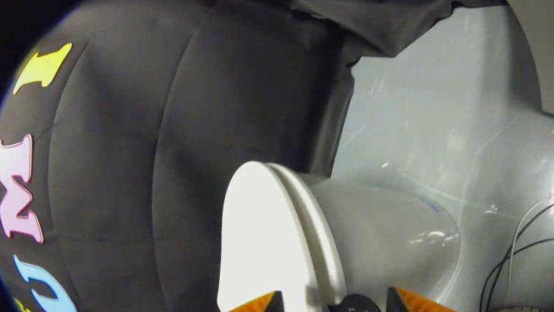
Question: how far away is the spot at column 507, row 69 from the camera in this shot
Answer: around 0.263 meters

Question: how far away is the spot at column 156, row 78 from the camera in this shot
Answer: around 0.550 meters

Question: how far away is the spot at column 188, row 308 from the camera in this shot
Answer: around 0.659 meters

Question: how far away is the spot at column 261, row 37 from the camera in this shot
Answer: around 0.634 meters

